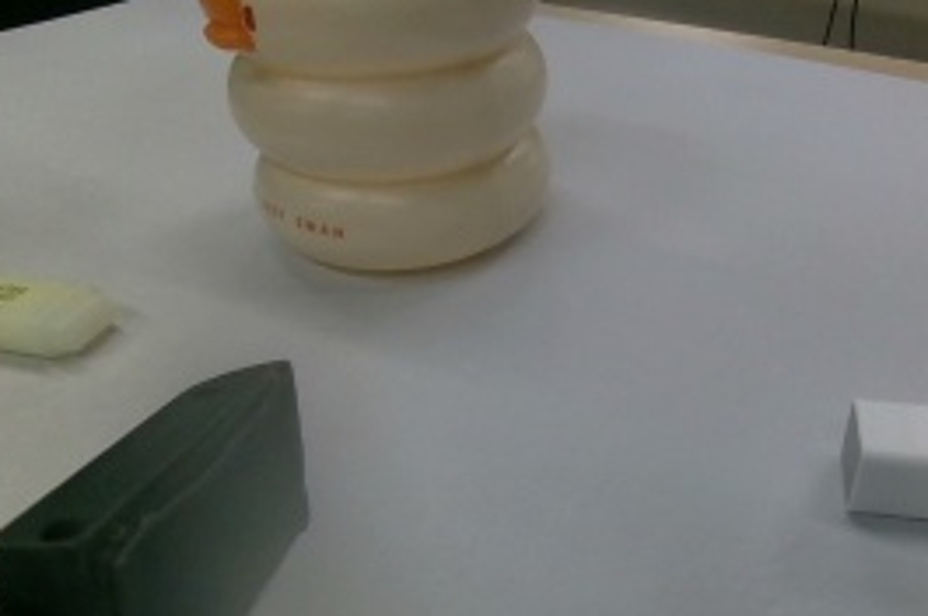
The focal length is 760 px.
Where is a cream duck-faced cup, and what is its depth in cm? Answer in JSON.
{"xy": [369, 12], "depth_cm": 19.6}
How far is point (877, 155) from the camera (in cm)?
32.0
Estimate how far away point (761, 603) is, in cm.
15.4
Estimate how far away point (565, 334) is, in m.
0.224
